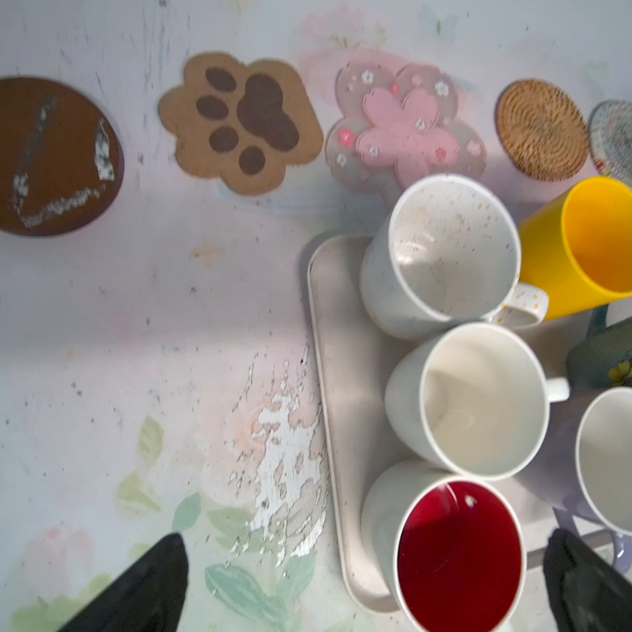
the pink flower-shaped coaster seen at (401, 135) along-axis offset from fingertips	311 mm.
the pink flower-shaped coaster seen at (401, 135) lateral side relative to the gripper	Right.
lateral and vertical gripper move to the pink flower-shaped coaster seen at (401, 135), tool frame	Right by 32 mm; up by 81 mm.
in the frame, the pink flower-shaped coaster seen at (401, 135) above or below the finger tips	Above.
